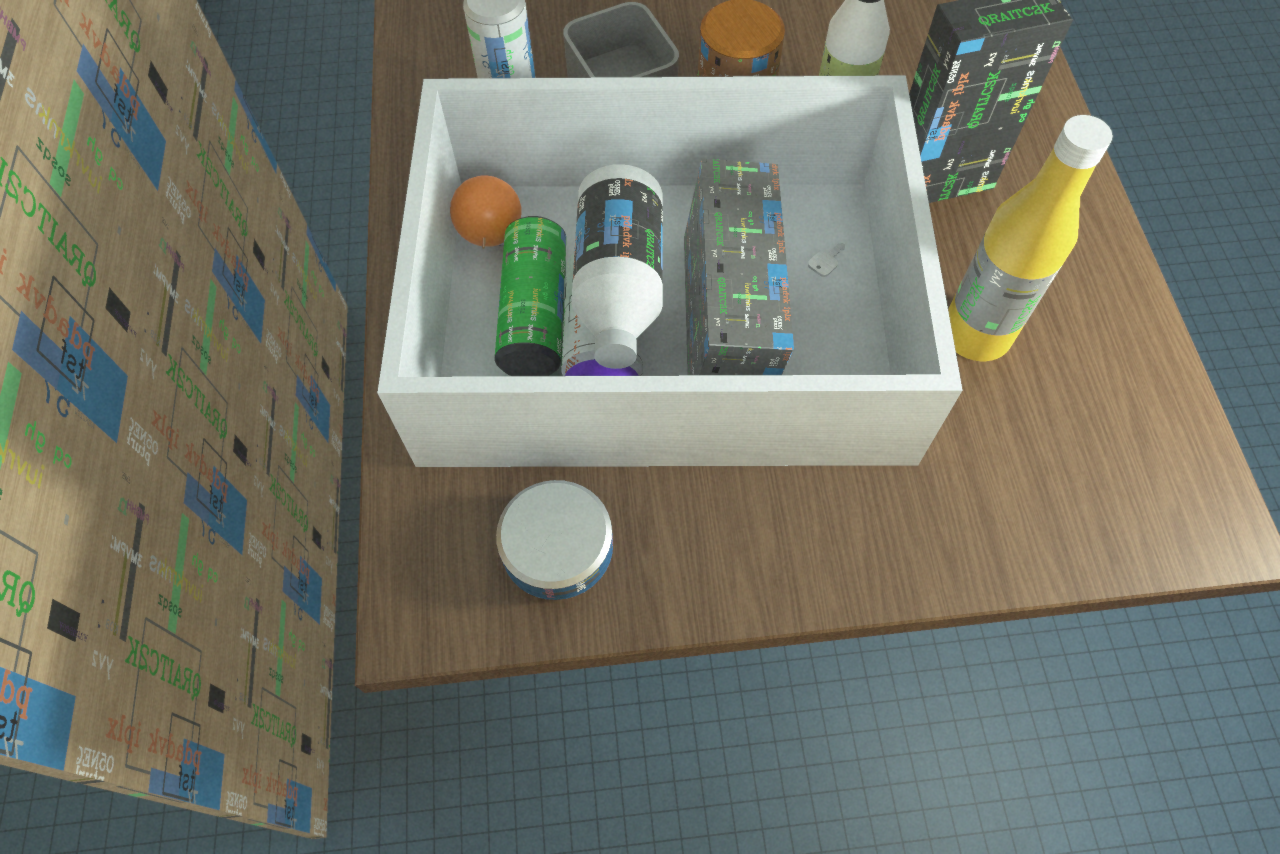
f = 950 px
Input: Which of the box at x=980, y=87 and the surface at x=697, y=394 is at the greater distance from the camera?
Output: the box at x=980, y=87
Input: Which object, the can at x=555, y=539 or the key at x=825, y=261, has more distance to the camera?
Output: the key
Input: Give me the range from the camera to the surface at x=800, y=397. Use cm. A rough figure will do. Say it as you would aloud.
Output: sixty-six centimetres
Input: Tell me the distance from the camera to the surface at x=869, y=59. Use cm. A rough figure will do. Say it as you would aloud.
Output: eighty-two centimetres
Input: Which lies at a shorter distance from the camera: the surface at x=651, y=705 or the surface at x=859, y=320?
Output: the surface at x=859, y=320
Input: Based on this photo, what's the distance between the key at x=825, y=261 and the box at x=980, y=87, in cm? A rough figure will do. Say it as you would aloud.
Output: eighteen centimetres
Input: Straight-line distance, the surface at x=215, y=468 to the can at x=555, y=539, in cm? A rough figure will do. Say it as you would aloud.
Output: sixty-five centimetres
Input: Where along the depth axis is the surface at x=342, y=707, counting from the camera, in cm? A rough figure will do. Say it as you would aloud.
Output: one hundred fifty centimetres
